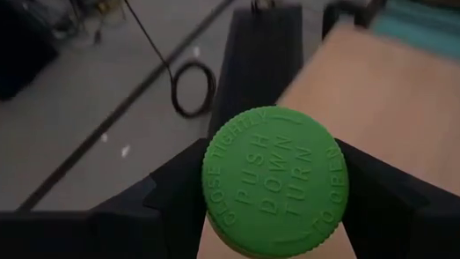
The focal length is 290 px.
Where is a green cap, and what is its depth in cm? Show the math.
Pixel: (274, 176)
Endpoints: (202, 181), (347, 181)
Size in the image = 347 − 202 = 145 px
Actual size ≈ 4.1 cm
Depth = focal length × actual size ÷ size in the image = 290 × 4.1 ÷ 145 = 8.2 cm
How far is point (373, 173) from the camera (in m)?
0.074
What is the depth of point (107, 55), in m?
1.873
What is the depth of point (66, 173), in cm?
143.2
